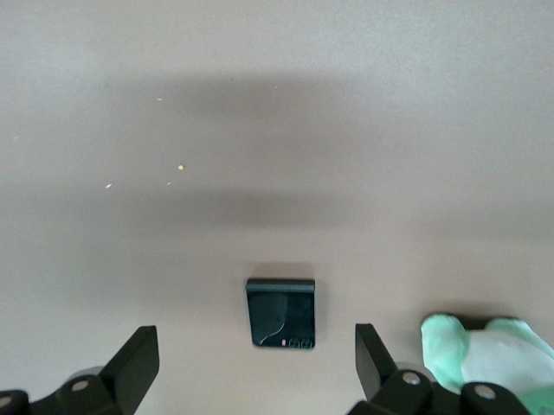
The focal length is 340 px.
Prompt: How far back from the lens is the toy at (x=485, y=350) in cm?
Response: 28.6

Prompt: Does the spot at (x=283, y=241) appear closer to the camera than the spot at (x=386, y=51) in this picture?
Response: nope

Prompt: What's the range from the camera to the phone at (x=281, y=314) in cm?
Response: 35.2

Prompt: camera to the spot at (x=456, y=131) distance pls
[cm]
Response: 27.8

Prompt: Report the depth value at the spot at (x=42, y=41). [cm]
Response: 28.8

